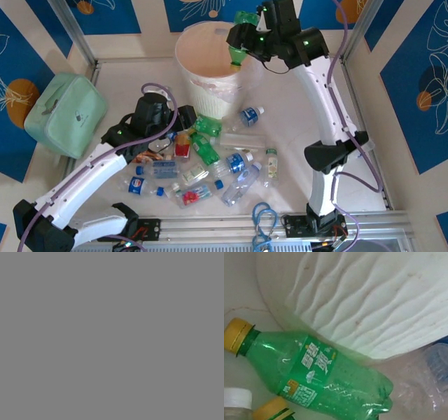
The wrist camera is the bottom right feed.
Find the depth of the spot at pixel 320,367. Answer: 278 millimetres.
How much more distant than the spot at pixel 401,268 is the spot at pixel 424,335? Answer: 74 millimetres.
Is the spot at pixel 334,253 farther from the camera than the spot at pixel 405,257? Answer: Yes.
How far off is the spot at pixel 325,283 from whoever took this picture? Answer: 232 millimetres.
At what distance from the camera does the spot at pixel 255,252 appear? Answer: 366 millimetres.
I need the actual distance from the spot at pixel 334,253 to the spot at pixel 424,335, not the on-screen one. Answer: 102 millimetres.
